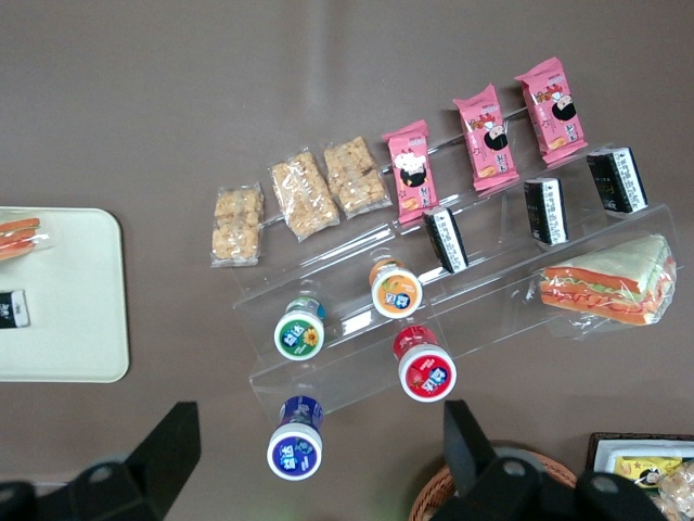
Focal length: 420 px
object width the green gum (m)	0.053
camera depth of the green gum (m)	0.462
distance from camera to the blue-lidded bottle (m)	0.414
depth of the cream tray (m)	0.630
